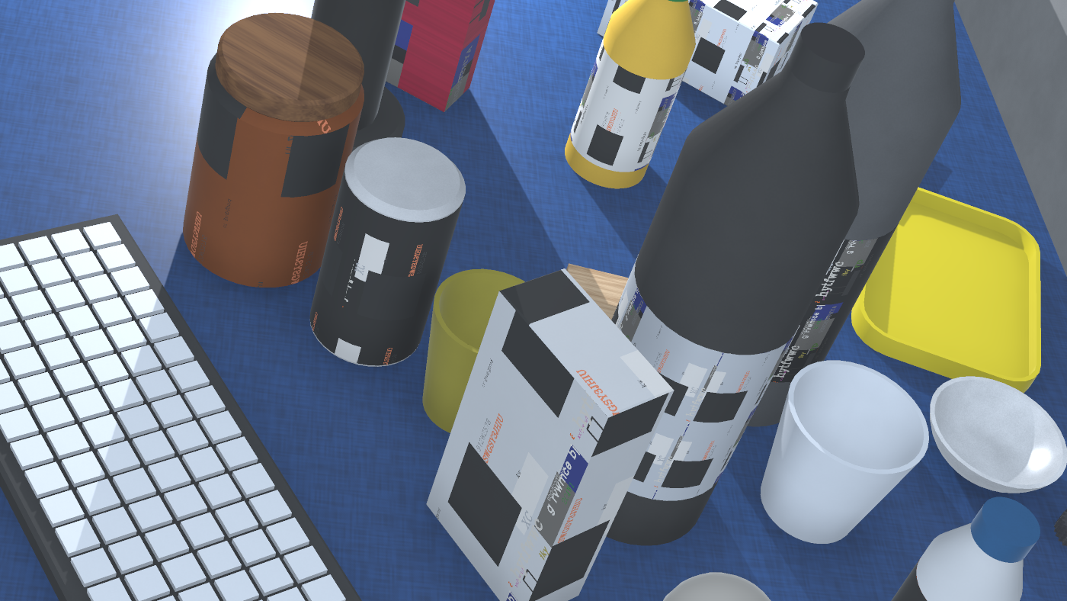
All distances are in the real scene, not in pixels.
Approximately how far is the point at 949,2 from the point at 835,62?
13.6cm

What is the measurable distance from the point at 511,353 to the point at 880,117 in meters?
0.23

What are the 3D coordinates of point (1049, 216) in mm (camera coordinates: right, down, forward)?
(500, -82, 1656)

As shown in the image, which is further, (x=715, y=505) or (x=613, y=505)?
(x=715, y=505)

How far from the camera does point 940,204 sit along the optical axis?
3.992 feet

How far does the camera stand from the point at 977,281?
1.17 meters

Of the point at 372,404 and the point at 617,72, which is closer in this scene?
the point at 372,404

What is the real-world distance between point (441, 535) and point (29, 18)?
1.537 ft

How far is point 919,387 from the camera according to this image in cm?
108.5

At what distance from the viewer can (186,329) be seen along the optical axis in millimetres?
941

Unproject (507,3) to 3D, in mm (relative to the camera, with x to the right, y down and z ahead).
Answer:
(-19, -221, 1271)

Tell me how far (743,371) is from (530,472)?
0.382ft

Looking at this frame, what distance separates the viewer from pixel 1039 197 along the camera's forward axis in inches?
66.08

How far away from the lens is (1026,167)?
1713 mm

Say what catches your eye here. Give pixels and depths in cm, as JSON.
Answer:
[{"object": "cup", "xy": [852, 432], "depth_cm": 98.5}, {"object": "box", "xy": [546, 440], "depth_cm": 80.9}]

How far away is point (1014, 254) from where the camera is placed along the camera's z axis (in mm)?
1207

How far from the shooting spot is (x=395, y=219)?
2.930 feet

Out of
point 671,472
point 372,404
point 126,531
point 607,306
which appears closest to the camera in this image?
point 126,531
